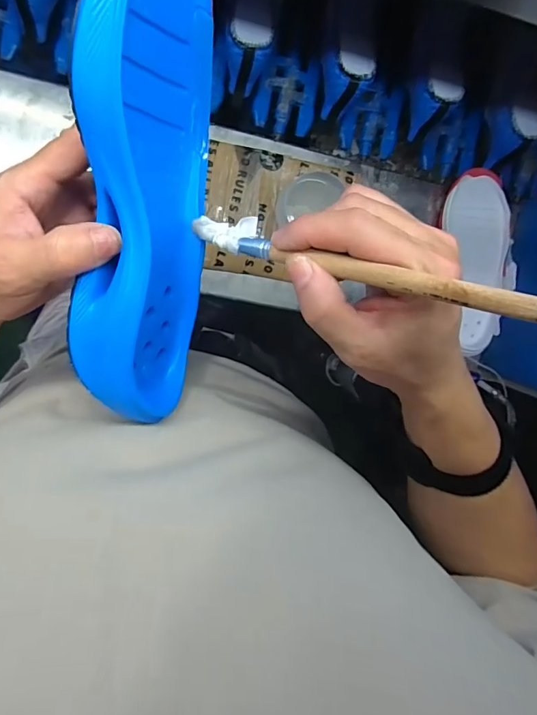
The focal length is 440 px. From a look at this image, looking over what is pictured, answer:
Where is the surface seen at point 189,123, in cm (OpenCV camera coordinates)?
(-4.8, -14.3, 24.8)

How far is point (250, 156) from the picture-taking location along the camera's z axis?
23.66 inches

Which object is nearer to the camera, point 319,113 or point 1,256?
point 1,256

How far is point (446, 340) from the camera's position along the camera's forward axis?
223mm

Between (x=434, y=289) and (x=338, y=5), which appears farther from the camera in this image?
(x=338, y=5)

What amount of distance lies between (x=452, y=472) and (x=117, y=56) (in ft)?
0.97

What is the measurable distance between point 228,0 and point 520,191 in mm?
581

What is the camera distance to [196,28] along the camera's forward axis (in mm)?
221

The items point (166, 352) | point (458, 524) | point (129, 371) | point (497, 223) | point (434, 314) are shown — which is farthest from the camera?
point (497, 223)

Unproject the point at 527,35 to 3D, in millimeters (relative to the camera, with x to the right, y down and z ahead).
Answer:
(390, -489, 636)

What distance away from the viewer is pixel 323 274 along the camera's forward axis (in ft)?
0.69

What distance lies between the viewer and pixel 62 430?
0.27 metres

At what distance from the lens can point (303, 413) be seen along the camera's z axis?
389mm

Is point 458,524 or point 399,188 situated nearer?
point 458,524

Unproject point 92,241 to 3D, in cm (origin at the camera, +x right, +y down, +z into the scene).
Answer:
(-8.8, -5.8, 20.8)

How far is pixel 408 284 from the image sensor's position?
191mm

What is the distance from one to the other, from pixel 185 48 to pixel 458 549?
1.230 ft

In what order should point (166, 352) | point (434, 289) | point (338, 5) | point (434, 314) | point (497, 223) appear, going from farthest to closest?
point (497, 223) > point (338, 5) > point (166, 352) > point (434, 314) > point (434, 289)

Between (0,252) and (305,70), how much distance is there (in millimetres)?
611

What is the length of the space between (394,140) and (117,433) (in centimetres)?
64.6

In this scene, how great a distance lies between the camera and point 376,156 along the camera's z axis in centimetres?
68.1

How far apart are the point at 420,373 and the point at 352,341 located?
0.04 metres

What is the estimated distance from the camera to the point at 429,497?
36.2 cm
